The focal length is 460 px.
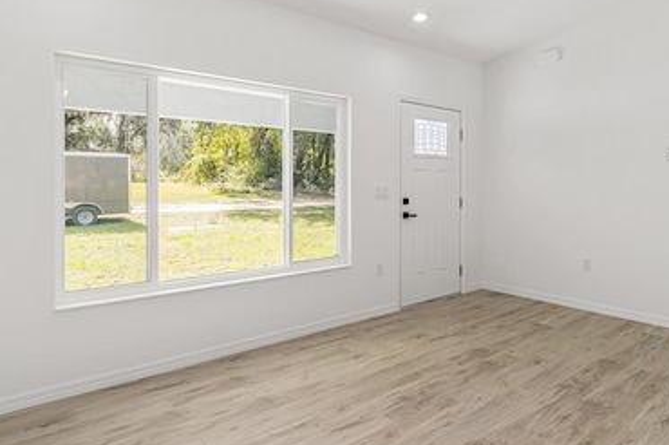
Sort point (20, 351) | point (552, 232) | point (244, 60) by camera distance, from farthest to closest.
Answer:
point (552, 232)
point (244, 60)
point (20, 351)

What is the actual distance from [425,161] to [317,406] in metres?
2.89

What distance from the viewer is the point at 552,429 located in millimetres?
2366

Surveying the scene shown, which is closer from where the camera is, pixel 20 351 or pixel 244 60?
pixel 20 351

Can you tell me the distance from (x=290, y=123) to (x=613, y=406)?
3149mm

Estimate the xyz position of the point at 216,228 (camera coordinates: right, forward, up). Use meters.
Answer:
(-0.88, 3.78, -0.03)

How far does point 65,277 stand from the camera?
10.5 feet

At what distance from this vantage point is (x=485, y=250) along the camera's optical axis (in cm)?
546

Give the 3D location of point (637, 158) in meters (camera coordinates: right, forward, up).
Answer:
(2.88, 3.90, 0.61)

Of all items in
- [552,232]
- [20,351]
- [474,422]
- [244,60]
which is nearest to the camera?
[474,422]

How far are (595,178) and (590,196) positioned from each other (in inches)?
7.6

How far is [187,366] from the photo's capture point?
11.6 feet

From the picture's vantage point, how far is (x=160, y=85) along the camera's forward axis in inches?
135

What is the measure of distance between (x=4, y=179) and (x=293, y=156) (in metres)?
1.95

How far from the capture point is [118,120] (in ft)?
10.9

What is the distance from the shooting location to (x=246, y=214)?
12.9ft

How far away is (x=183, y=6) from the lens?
333 centimetres

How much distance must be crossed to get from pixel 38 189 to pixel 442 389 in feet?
8.91

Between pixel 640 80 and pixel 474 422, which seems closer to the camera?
pixel 474 422

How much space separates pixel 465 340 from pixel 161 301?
2321 millimetres

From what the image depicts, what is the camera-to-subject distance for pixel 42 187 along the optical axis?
300cm

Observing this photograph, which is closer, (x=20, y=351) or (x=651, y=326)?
(x=20, y=351)

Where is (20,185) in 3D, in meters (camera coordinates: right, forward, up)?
(-1.76, 2.94, 0.23)
